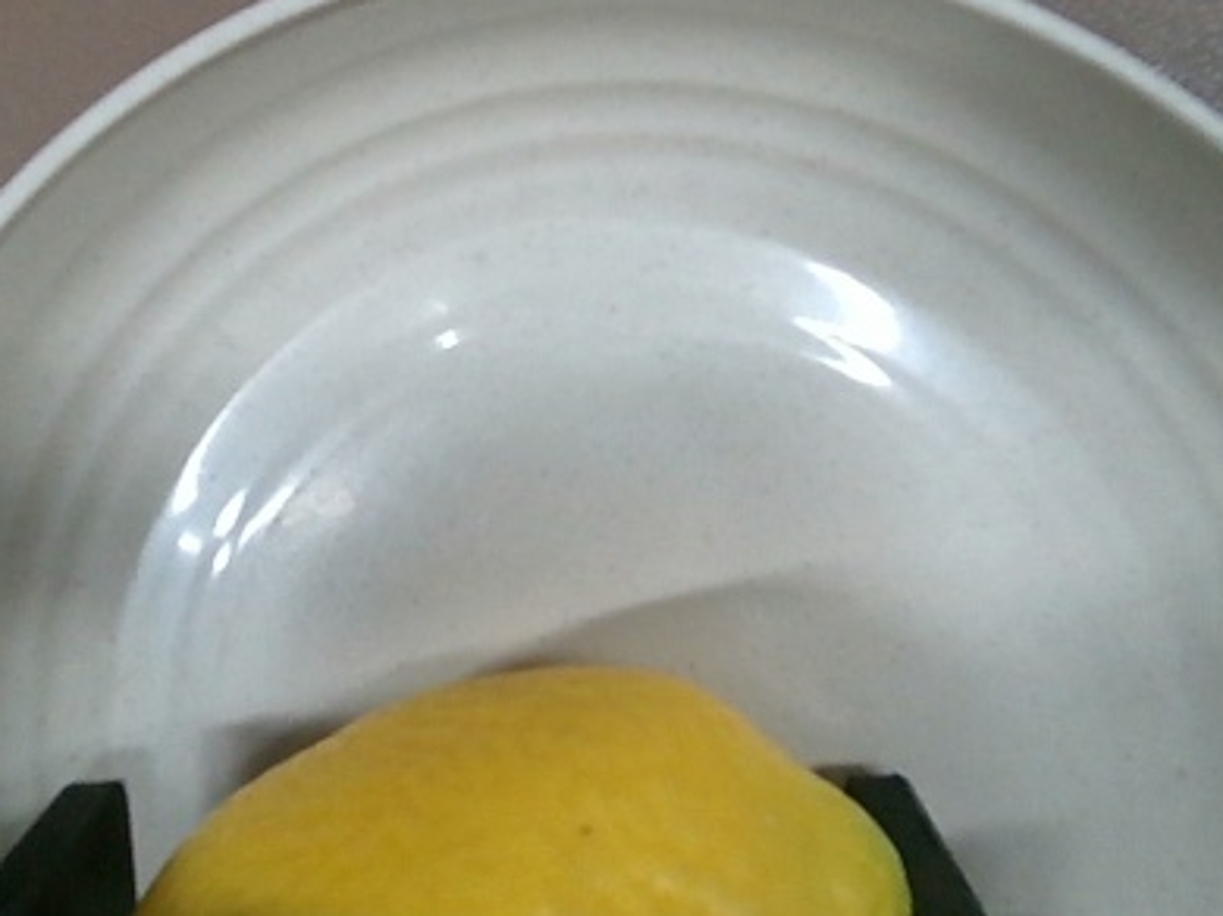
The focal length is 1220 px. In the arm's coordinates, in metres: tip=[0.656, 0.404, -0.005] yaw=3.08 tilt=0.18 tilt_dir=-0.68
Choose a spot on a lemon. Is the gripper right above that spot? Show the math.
Lemon: at (540, 883)
Going straight down, the gripper lands at: (492, 795)
Error right in the picture ≈ 0.015 m
Error up in the picture ≈ 0.013 m (as if seen from straight overhead; perspective puts the point's pixel below the landing spot)
Picture right, in the arm's axes = (cos(yaw), sin(yaw)) = (cos(3.08), sin(3.08)) = (-0.998, 0.062)
Picture up, in the arm's axes = (-sin(yaw), cos(yaw)) = (-0.062, -0.998)
Move = error right × picture right + error up × picture up = 0.015 × (-0.998, 0.062) + 0.013 × (-0.062, -0.998) = (-0.016, -0.012) m
New position = tip + move = (0.656, 0.404) + (-0.016, -0.012) = (0.640, 0.392) m
Distance to move = √((-0.016)² + (-0.012)²) = 0.02000 m
Lined up (within 0.02 m)? 0.02000 ≥ 0.02, so no
